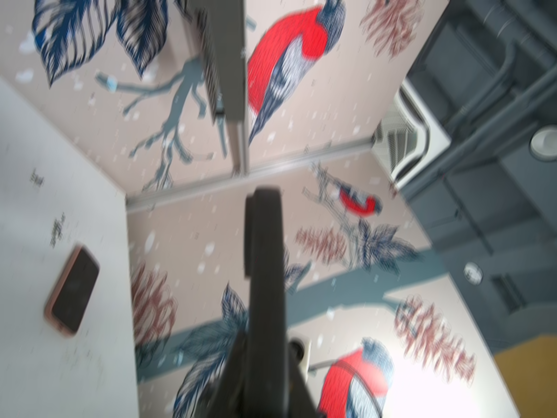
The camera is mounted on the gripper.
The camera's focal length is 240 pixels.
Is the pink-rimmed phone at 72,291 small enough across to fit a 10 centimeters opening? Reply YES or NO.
YES.
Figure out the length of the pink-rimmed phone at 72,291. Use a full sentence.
At full length, the pink-rimmed phone at 72,291 measures close to 14.8 centimeters.
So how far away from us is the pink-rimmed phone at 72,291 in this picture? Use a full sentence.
The camera depth at the pink-rimmed phone at 72,291 is 42.8 centimeters.
